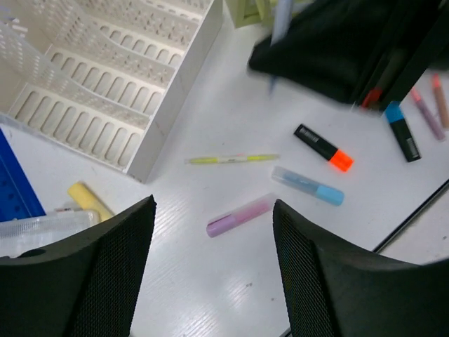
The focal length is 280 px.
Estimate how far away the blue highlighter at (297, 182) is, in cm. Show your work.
Real span ~ 11.8 cm
Edge pixels: (272, 172), (342, 200)
Span in the image = sqrt((342 - 272)**2 + (200 - 172)**2) = 75 px
Distance from the camera = focal length * real span / span in the image = 280 * 11.8 / 75 = 44.1 cm
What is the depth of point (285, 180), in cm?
43.9
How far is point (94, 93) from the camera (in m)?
0.37
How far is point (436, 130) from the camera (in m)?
0.47
